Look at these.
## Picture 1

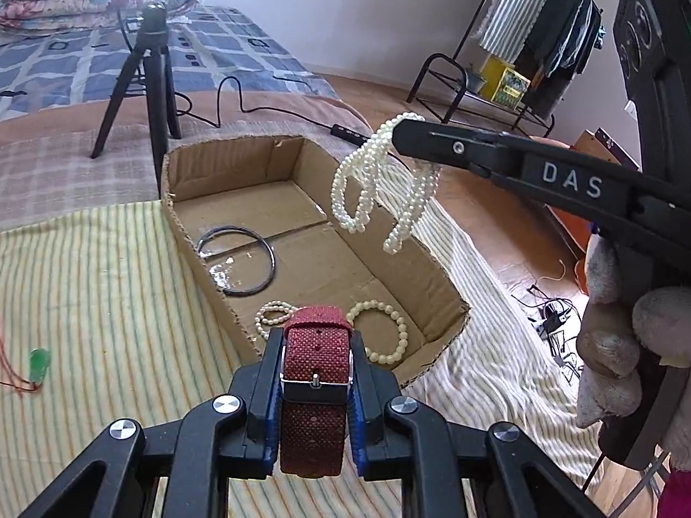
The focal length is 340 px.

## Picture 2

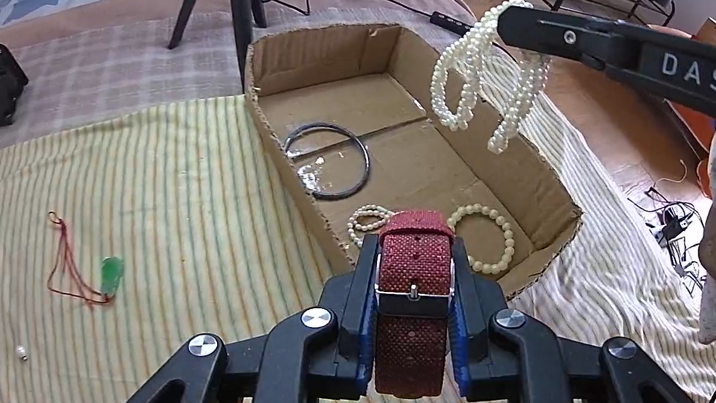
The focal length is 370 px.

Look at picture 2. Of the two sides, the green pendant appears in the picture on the left.
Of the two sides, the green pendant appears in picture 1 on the left.
